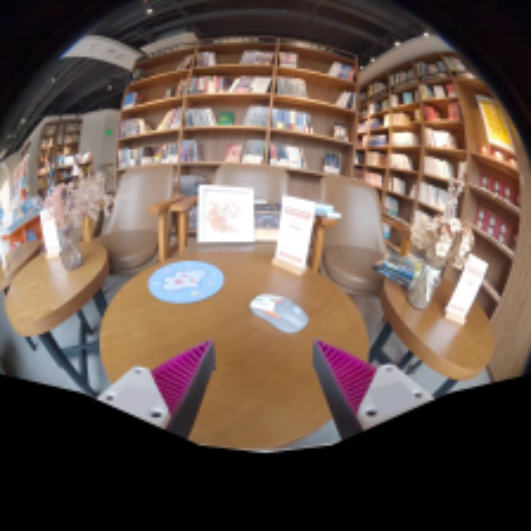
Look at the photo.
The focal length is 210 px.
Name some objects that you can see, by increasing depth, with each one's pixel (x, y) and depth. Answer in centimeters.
round wooden side table: [264, 389], 27.6 cm
computer mouse: [283, 314], 40.0 cm
glass vase: [425, 283], 45.6 cm
round blue mouse pad: [183, 280], 51.0 cm
white sign card: [297, 216], 56.5 cm
white framed picture: [226, 214], 100.7 cm
brown leather chair: [136, 235], 101.8 cm
brown leather chair: [354, 242], 119.4 cm
book: [226, 117], 172.8 cm
book: [333, 162], 191.5 cm
book: [233, 152], 195.7 cm

